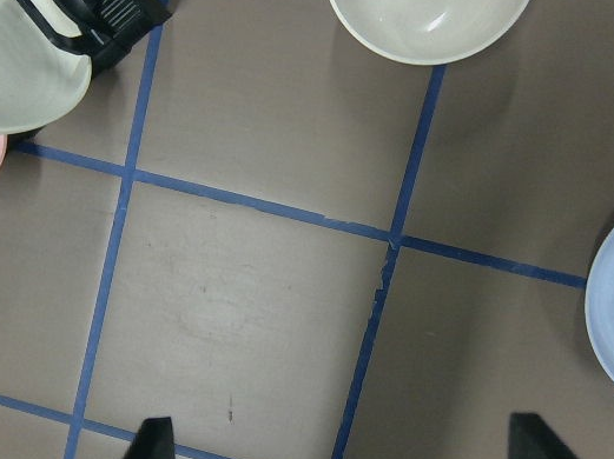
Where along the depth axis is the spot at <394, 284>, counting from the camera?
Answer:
47.8 cm
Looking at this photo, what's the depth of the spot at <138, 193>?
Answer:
48.2 cm
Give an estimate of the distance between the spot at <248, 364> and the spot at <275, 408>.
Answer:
4.8 cm
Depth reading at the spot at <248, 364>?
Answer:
49.3 cm
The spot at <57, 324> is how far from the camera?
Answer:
49.9 cm
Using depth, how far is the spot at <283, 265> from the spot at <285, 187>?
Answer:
6.9 cm
